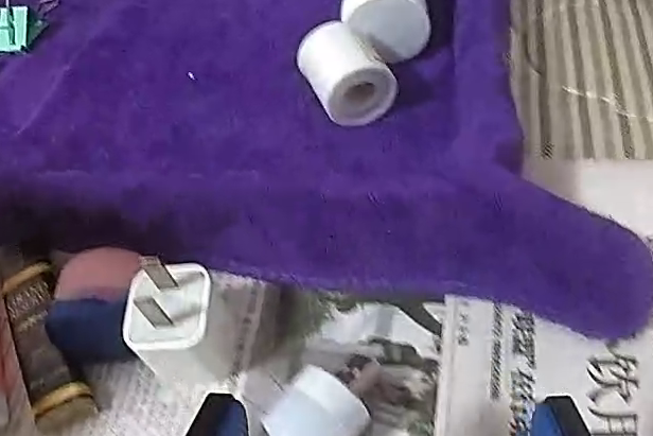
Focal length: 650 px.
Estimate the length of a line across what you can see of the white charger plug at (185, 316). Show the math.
True span ≈ 3.7 cm
Edges: (182, 383), (188, 264)
Span in the image = √((188 - 182)² + (383 - 264)²) = 119 px
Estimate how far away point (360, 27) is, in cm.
25.2
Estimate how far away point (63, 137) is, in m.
0.268
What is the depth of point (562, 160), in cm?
23.4
